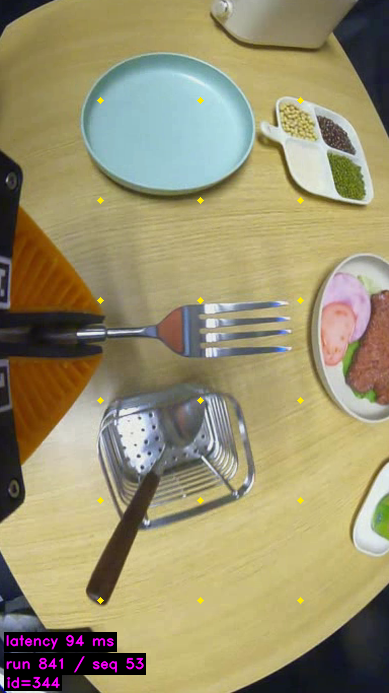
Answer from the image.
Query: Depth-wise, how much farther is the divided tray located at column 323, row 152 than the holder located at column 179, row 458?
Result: Something like 6.6 centimeters.
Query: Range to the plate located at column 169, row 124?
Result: Around 30.2 centimeters.
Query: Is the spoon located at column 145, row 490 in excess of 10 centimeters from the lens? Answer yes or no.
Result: yes
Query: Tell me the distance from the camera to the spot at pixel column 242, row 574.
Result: I'd estimate 29.8 centimeters.
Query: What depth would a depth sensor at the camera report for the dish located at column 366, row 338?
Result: 32.6 centimeters.
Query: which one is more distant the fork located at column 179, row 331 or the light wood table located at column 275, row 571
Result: That would be the light wood table.
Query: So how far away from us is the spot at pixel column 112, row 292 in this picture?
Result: The spot at pixel column 112, row 292 sits about 28.4 centimeters away.
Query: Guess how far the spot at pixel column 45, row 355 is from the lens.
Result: The spot at pixel column 45, row 355 sits about 9.8 centimeters away.
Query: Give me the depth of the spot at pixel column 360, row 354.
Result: The spot at pixel column 360, row 354 sits about 32.3 centimeters away.
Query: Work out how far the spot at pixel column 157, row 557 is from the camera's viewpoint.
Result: About 27.9 centimeters from the camera.
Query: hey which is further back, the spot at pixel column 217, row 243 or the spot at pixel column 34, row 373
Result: Looks like the spot at pixel column 217, row 243.
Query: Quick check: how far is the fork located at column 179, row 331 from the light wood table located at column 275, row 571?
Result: Best guess: 32.5 centimeters.
